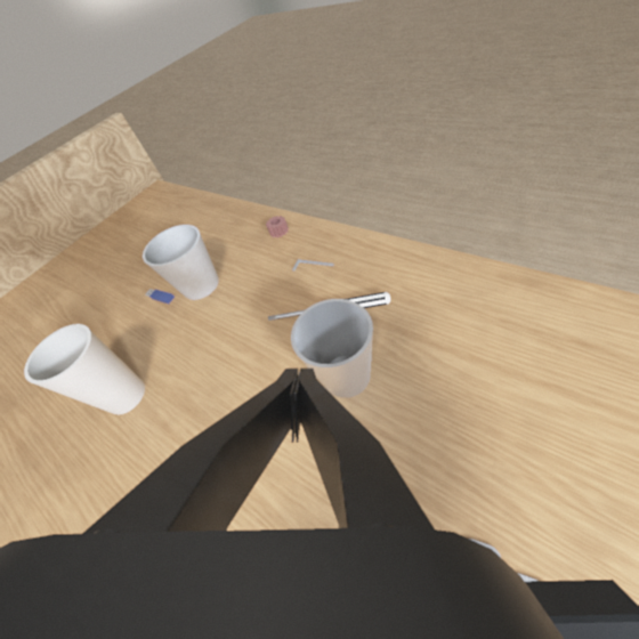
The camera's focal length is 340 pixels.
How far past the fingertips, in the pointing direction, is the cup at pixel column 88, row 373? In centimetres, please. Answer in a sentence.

In the gripper's forward direction, the gap from the tips to the cup at pixel column 88, row 373 measures 16.1 cm.

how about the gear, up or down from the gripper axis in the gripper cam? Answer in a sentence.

In the wrist camera image, pointing straight at the gear requires the gripper to move up.

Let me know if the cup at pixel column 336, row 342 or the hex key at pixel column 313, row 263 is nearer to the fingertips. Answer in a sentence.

Out of the cup at pixel column 336, row 342 and the hex key at pixel column 313, row 263, the TCP is closer to the cup.

